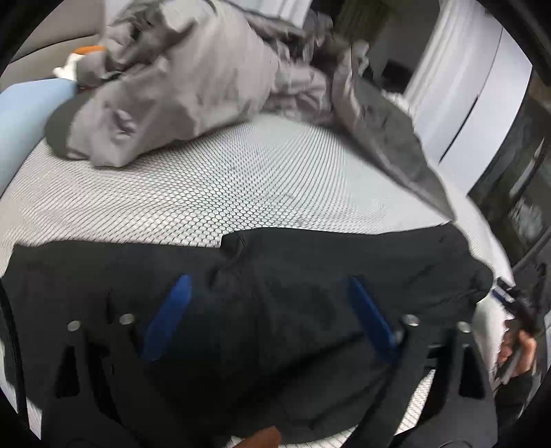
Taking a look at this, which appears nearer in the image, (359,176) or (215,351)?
(215,351)

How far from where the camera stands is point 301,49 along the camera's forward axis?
528mm

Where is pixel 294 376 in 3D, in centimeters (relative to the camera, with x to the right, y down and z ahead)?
(2.4, 17.1, 17.2)

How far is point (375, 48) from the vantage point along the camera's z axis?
292.8 centimetres

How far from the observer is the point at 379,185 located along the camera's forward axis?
1.731 feet

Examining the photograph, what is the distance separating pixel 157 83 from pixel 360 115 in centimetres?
55.1

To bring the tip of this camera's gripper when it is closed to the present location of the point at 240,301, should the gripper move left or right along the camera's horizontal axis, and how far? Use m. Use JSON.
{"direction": "left", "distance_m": 0.034}

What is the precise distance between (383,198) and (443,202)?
31.4 cm

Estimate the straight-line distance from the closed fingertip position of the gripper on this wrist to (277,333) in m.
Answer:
0.12

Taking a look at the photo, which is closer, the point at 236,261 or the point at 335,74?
the point at 236,261

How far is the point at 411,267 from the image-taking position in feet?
1.03

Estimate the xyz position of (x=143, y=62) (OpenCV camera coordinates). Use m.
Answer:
(-0.201, -0.238, 0.218)

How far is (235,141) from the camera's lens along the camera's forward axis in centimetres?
46.2

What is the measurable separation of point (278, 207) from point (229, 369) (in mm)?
265

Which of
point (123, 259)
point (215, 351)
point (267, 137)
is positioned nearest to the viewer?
point (215, 351)

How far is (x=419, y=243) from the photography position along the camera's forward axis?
36.2cm

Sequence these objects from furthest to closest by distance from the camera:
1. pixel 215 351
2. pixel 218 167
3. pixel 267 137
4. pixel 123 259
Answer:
pixel 267 137 → pixel 218 167 → pixel 123 259 → pixel 215 351

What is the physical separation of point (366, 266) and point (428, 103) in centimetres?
225.0

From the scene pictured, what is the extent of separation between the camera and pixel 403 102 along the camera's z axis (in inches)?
44.38

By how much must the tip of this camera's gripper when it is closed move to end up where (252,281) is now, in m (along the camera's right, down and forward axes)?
(-0.022, 0.045, 0.112)

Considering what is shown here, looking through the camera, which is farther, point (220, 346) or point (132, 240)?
point (132, 240)

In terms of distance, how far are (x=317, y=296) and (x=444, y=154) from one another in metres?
2.36

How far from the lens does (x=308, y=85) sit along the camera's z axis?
593 millimetres

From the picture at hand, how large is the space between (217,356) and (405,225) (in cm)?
48.1

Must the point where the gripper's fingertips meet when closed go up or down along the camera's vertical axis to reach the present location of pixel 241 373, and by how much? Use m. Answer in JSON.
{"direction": "down", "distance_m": 0.122}

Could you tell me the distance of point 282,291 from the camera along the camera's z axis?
0.24 meters

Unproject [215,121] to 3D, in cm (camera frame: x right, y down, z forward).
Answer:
(-10.7, -17.7, 36.5)
